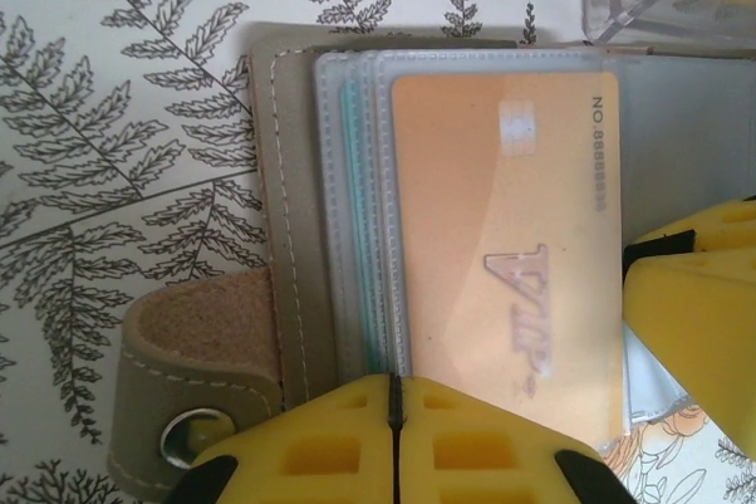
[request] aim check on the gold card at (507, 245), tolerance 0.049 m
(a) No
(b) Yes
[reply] (b) Yes
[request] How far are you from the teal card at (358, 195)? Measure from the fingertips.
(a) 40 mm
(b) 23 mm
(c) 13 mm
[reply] (a) 40 mm
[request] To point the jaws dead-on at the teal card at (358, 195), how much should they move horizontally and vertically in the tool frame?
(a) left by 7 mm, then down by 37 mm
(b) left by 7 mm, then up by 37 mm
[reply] (b) left by 7 mm, then up by 37 mm
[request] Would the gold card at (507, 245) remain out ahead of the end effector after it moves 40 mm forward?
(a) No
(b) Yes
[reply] (a) No
